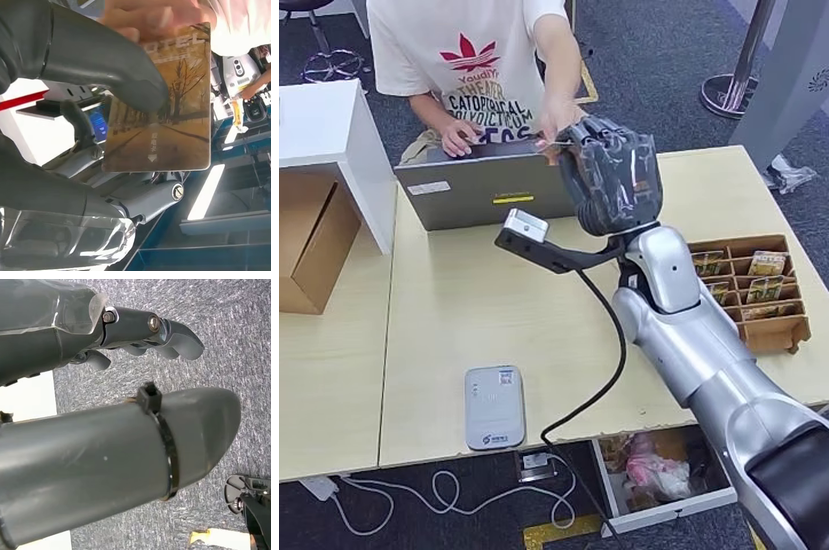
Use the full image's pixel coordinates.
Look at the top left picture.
> What depth does the camera see the point at <58, 125> at? Tell me briefly.
Roughly 14.0 ft.
> need distance the point at <241, 106> to the point at <220, 74>
Answer in a sentence.
It's about 1.2 ft.
> Which is closer: the point at <220, 74>, the point at <83, 91>? Answer in a sentence.
It's the point at <83, 91>.
